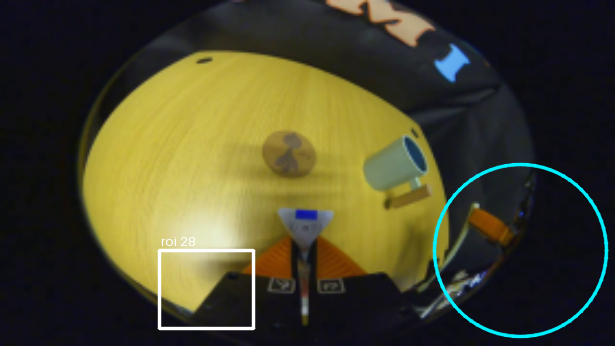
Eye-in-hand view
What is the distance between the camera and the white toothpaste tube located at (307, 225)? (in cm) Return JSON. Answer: {"result_cm": 13}
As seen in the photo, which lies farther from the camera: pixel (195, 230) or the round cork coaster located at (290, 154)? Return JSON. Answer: {"result": "round cork coaster located at (290, 154)"}
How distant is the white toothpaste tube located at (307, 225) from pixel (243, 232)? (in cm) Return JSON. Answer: {"result_cm": 8}
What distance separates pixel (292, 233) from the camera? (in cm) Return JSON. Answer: {"result_cm": 12}
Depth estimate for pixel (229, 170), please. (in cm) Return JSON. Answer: {"result_cm": 17}
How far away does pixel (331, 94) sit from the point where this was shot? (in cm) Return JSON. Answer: {"result_cm": 35}
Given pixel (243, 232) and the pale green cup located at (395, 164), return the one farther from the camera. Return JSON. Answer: {"result": "pale green cup located at (395, 164)"}
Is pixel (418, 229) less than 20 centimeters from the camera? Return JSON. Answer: {"result": false}
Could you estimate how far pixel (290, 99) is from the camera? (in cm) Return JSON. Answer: {"result_cm": 28}
